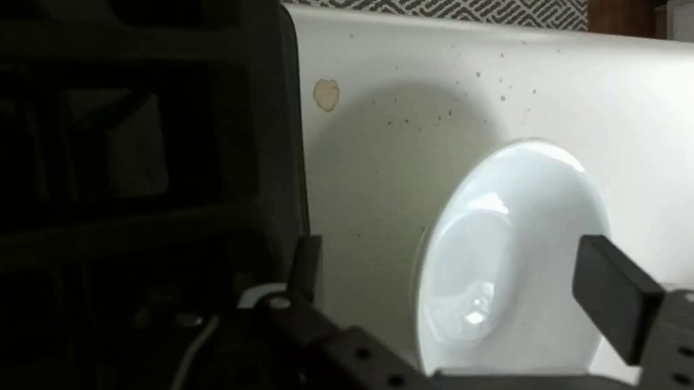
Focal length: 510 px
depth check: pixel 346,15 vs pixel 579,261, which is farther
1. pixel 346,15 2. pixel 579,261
1
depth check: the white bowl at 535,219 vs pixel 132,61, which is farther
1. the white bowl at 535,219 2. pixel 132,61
1
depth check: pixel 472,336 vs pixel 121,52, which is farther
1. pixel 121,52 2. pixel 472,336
2
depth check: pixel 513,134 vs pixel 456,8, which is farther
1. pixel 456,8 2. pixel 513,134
1
